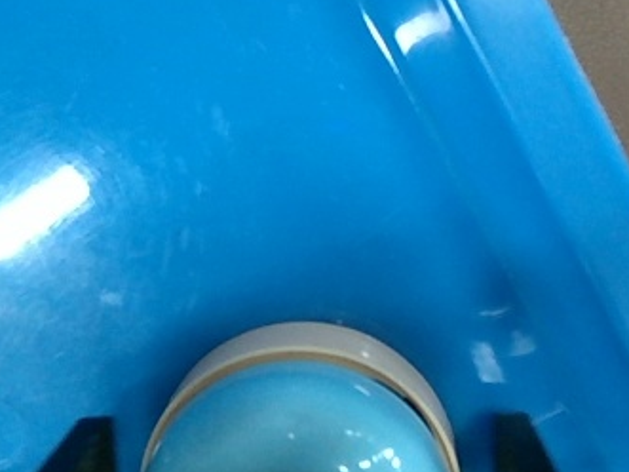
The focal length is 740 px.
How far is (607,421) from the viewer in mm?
146

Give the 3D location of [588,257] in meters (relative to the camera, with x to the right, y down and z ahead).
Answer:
(0.043, 0.003, 0.115)

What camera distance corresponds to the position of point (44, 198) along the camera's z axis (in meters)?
0.15

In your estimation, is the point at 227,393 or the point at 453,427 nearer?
the point at 227,393

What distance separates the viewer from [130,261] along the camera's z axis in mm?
153

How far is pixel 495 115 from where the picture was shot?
11.6 centimetres

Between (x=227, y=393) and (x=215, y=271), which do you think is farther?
(x=215, y=271)

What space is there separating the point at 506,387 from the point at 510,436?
0.01m

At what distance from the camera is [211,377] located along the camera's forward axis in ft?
0.46

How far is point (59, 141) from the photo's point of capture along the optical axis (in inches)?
5.85

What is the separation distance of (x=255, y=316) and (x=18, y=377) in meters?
0.05

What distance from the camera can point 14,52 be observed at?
5.74 inches

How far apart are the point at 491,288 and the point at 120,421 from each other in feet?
0.27

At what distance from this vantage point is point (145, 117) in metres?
0.15

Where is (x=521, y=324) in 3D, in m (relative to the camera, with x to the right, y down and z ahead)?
(0.042, 0.018, 0.148)

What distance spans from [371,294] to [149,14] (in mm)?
71

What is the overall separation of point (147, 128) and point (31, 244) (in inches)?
1.35

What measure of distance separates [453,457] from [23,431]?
0.09 meters

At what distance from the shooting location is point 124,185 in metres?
0.15

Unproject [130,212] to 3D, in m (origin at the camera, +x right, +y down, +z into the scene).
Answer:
(-0.037, -0.005, 0.151)
